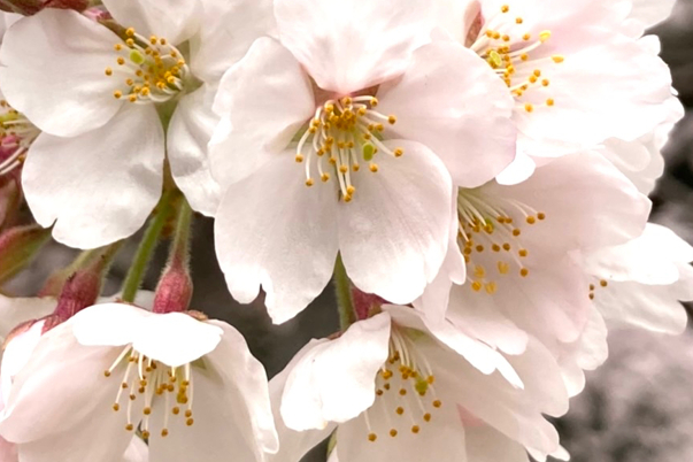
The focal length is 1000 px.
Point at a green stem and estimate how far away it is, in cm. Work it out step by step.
Pixel: (147, 245)
Edge pixels: (125, 301), (172, 187)
Span in pixels = sqrt((172 - 125)**2 + (301 - 187)**2) = 123 px
Physical span ~ 1.3 cm
Depth = focal length * physical span / span in pixels = 1000 * 1.3 / 123 = 10.6 cm
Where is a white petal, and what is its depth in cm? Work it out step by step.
Pixel: (277, 238)
Edge pixels: (277, 321), (278, 155)
Span in pixels = sqrt((278 - 277)**2 + (321 - 155)**2) = 166 px
Physical span ~ 1.6 cm
Depth = focal length * physical span / span in pixels = 1000 * 1.6 / 166 = 9.6 cm
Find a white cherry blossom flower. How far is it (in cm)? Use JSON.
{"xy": [347, 139], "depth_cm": 10.0}
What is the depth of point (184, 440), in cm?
10.5
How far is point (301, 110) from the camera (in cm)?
9.7
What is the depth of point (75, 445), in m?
0.101
